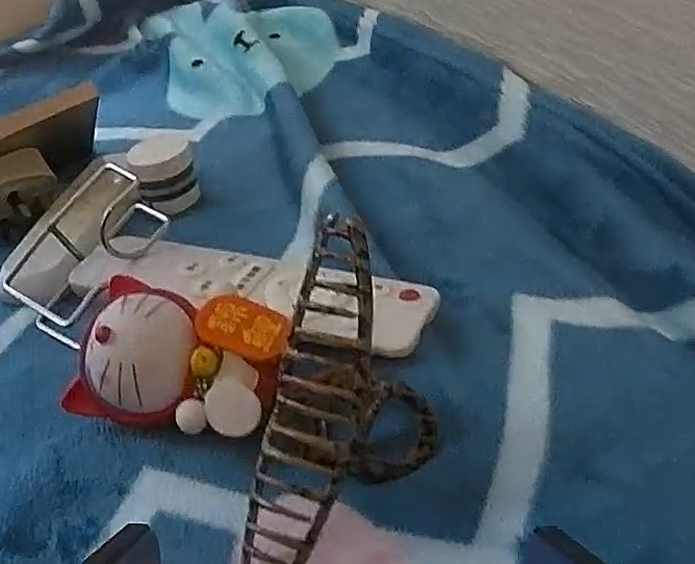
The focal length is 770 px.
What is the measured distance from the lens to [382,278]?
0.284 meters

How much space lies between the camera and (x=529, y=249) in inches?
11.91

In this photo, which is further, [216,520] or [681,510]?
[216,520]

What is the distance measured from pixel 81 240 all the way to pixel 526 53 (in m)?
0.228

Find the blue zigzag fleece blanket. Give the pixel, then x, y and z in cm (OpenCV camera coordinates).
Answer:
(601, 278), at (9.6, -0.2, 28.3)

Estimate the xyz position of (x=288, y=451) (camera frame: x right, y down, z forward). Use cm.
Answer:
(-1.6, 4.7, 21.1)

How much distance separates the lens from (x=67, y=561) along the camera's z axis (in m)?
0.211

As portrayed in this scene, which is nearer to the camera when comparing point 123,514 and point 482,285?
point 123,514

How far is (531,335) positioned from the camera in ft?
0.865

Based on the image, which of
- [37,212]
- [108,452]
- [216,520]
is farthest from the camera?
[37,212]

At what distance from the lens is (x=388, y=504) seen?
0.216m

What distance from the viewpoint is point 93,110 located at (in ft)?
1.237

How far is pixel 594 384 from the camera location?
242 mm

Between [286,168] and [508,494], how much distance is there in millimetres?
211

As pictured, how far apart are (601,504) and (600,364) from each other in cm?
5.6

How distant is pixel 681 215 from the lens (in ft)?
0.918

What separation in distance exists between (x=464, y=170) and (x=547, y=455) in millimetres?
168

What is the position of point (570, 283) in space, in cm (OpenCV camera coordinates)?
(8.3, 0.0, 28.2)
